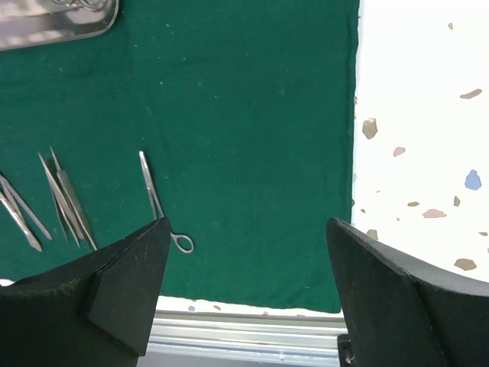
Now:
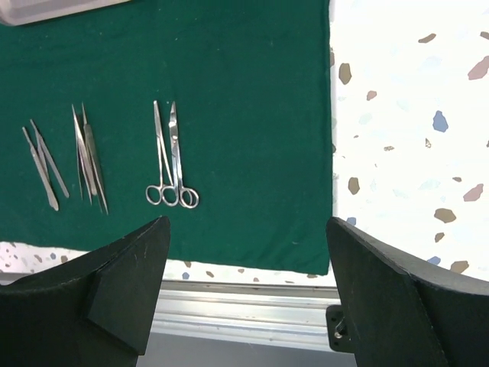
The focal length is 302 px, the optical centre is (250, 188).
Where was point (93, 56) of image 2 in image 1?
[55, 97]
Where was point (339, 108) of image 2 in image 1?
[361, 163]
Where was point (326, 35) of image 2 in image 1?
[351, 86]
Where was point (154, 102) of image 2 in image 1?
[140, 152]
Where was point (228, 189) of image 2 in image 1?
[233, 239]
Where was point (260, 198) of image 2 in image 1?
[270, 247]
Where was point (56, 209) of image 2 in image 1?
[40, 250]
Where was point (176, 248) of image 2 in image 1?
[181, 288]
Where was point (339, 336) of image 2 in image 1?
[350, 362]
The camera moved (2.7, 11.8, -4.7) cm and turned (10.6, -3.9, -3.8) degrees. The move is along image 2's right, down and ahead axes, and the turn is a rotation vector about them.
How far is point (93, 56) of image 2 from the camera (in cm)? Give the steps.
In image 1: (55, 97)
Lens distortion: small
Without the rotation = (55, 97) rotated by (-10.6, 3.9, 3.8) degrees = (94, 147)
Disparity in y = 147 - 56 = 91 px
Pixels from centre = 147 - 188 = -41 px
Depth = (focal length × move down - pixels from centre × move ahead) / disparity = (302 × 11.8 - (-41) × (-4.7)) / 91 = (3563.6 - 192.7) / 91 = 3370.9 / 91 = 37.0 cm
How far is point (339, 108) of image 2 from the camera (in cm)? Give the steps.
In image 1: (361, 163)
Lens distortion: small
Without the rotation = (361, 163) rotated by (-10.6, 3.9, 3.8) degrees = (385, 227)
Disparity in y = 227 - 108 = 119 px
Pixels from centre = 227 - 188 = 39 px
Depth = (focal length × move down - pixels from centre × move ahead) / disparity = (302 × 11.8 - 39 × (-4.7)) / 119 = (3563.6 - (-183.3)) / 119 = 3746.9 / 119 = 31.5 cm
